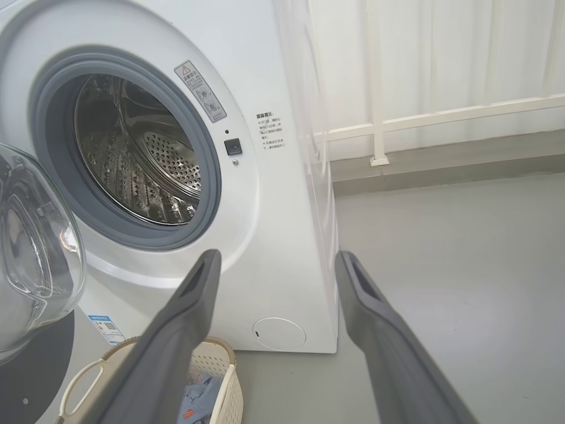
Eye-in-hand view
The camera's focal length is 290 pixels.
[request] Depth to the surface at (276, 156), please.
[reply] I'd estimate 36.0 centimetres.
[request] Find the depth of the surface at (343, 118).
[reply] That's 113.1 centimetres.
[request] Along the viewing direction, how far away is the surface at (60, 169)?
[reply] 45.3 centimetres.
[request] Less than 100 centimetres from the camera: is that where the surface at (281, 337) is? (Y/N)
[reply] Y
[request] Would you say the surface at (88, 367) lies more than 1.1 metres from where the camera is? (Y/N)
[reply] N
